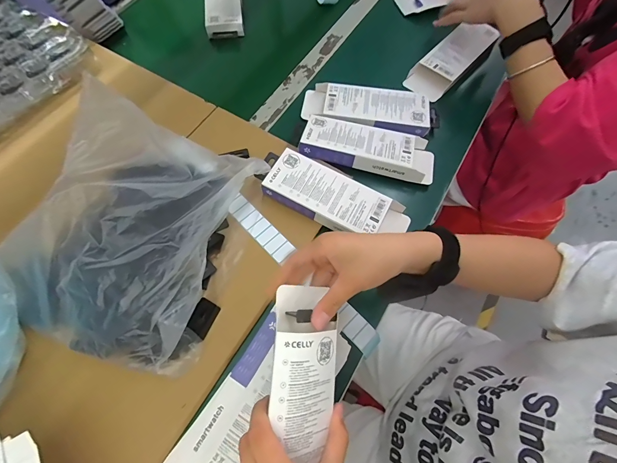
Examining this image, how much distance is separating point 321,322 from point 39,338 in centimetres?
34.6

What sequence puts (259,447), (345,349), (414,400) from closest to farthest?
(259,447) → (345,349) → (414,400)

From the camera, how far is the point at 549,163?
0.492 meters

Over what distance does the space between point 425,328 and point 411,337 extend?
31 mm

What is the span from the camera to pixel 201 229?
34.2 cm

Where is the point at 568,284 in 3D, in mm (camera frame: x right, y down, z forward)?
(264, 54, 313)

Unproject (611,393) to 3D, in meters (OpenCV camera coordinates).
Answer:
(0.228, 0.122, 0.232)

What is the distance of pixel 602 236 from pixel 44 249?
1.696 metres

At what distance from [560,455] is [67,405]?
488 millimetres

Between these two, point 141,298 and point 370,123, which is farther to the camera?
point 370,123

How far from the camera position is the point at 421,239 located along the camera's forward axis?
0.995 feet

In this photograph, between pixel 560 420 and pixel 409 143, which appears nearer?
pixel 560 420

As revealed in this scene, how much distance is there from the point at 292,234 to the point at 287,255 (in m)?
0.030

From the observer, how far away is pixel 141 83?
21.47 inches

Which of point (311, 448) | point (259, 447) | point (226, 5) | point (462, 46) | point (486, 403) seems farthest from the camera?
point (226, 5)

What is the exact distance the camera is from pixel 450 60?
548 millimetres

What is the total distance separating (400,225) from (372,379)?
30.5 centimetres

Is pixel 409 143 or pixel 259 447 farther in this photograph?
pixel 409 143

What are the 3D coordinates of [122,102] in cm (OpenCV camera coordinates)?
(-23.7, -16.5, 39.2)

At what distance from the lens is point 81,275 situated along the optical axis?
333mm

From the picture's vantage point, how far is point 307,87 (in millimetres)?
551

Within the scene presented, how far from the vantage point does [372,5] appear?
0.649 metres

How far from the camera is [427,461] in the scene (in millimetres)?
386
